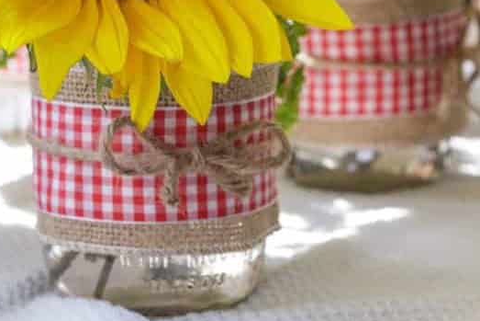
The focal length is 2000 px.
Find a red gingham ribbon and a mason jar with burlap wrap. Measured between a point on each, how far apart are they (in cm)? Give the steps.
Red gingham ribbon: pixel (139, 189), depth ≈ 69.2 cm
Mason jar with burlap wrap: pixel (158, 194), depth ≈ 69.1 cm
Offset across the image ≈ 0.7 cm
Depth offset = 69.2 − 69.1 = 0.1 cm
Straight-line distance = √(offset across the image² + depth offset²) = √(0.7² + 0.1²) = 0.7 cm
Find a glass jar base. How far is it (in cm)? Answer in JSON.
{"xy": [156, 278], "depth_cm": 69.9}
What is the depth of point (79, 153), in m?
0.698
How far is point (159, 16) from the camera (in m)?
0.633
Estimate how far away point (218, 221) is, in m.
0.696
